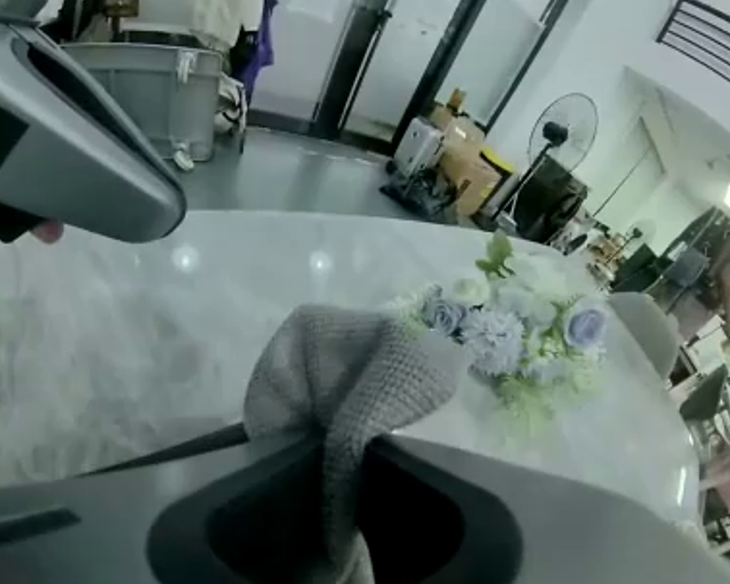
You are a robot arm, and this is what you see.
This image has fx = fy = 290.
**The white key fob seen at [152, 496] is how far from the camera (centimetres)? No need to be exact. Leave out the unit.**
Not in the image

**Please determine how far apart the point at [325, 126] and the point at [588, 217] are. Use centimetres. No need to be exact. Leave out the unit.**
348

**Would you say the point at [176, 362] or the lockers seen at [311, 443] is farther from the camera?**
Not in this picture

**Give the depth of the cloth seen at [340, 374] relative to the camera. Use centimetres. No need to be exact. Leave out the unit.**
11

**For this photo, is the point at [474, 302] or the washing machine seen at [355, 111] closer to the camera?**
Can't see any washing machine

